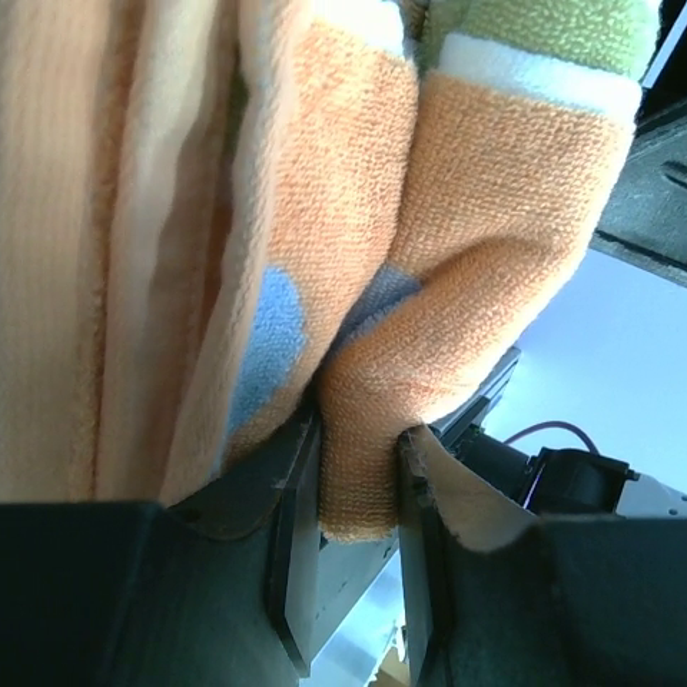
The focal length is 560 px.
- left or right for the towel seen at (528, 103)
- right
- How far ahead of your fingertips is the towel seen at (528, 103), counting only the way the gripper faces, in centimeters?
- 1.5 cm
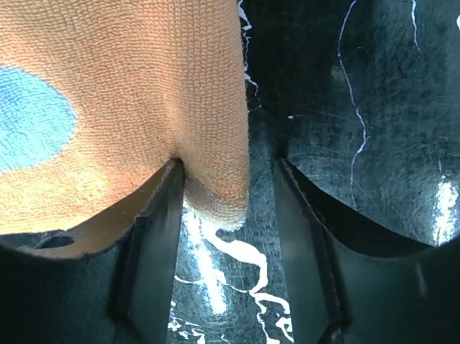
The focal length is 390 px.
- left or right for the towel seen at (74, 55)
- left
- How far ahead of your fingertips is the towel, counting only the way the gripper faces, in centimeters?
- 1.4 cm
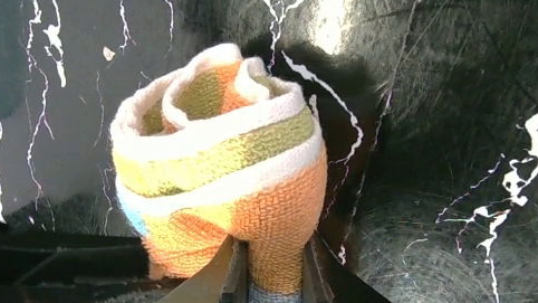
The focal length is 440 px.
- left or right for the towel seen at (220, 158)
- left
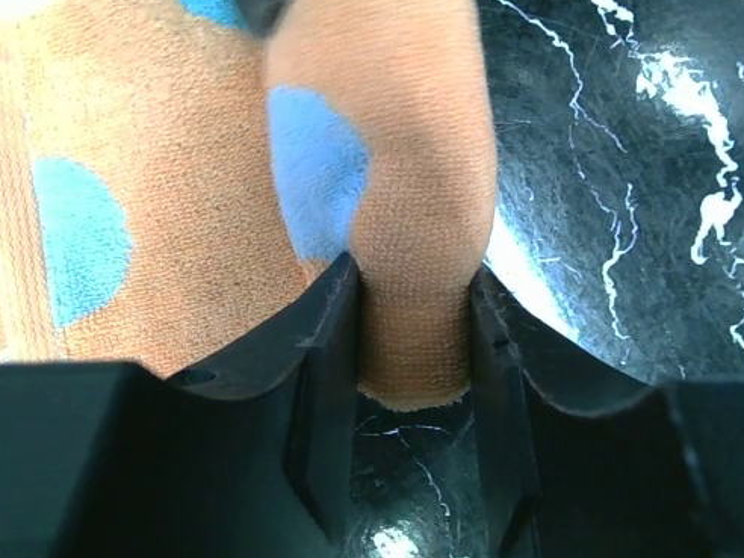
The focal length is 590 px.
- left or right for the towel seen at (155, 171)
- left
